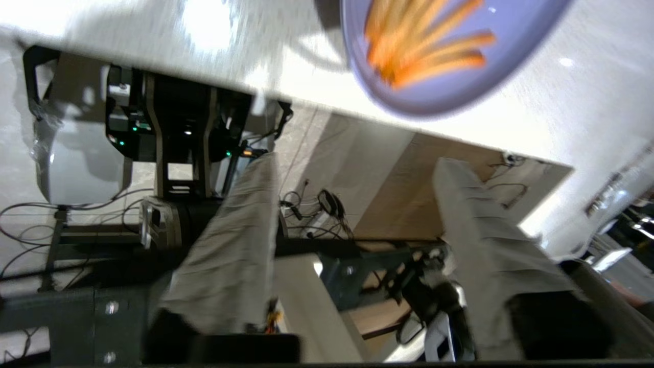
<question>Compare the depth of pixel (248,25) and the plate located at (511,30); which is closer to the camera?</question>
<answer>Pixel (248,25).</answer>
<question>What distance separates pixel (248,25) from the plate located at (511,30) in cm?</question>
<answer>About 19.5 centimetres.</answer>
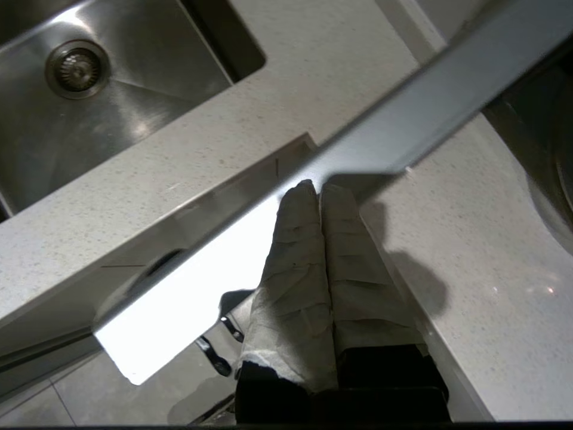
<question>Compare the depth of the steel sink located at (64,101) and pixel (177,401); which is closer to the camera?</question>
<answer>The steel sink located at (64,101).</answer>
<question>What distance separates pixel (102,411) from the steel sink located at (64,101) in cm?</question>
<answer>About 96.4 centimetres.</answer>
